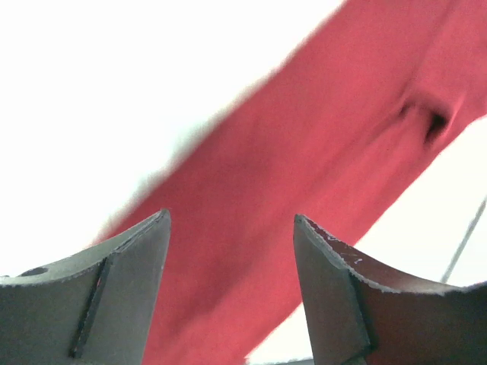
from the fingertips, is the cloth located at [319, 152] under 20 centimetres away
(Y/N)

Y

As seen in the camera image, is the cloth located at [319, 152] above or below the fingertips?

above

